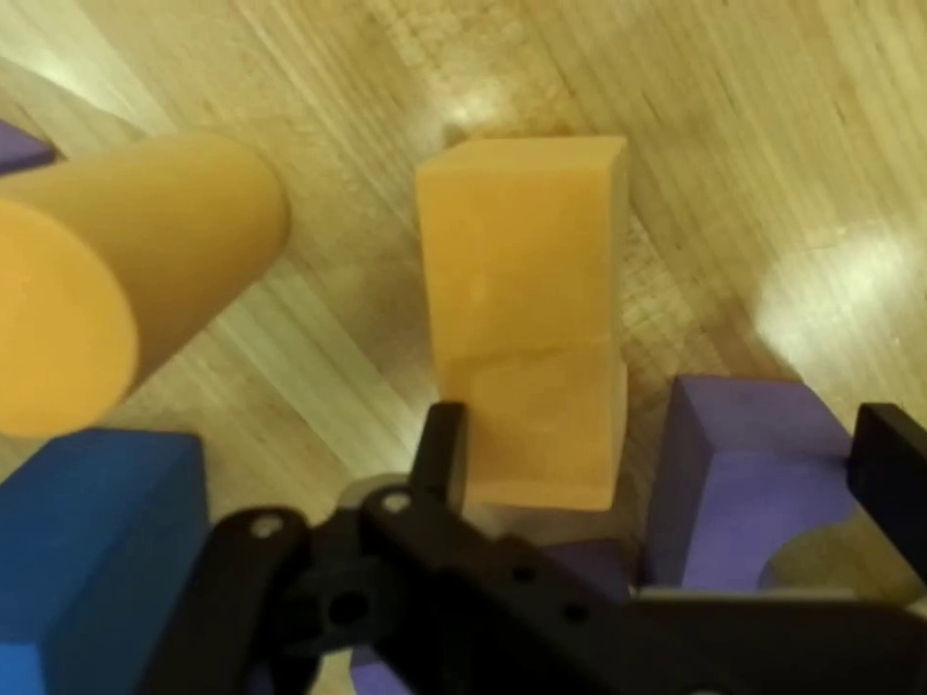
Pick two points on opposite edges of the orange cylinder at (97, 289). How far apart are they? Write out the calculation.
Physical span ≈ 3.9 cm
Endpoints: (66, 163), (124, 395)
Apparent span = √((124 − 66)² + (395 − 163)²) = 239 px
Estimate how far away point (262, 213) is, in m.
0.157
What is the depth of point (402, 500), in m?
0.112
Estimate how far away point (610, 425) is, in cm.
15.5
